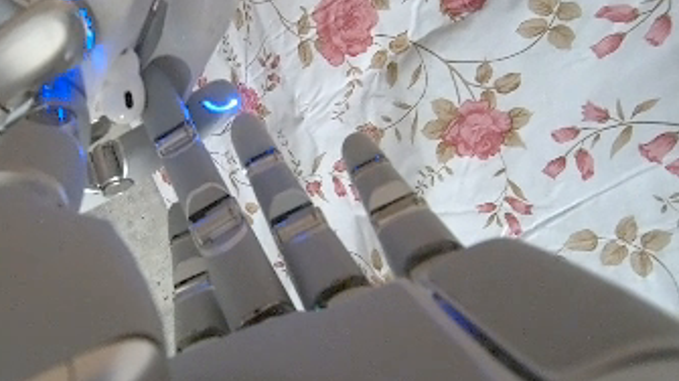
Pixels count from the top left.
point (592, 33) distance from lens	0.443 metres
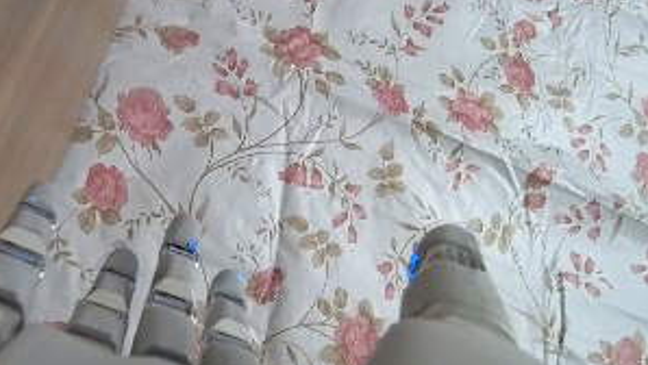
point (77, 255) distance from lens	0.436 metres
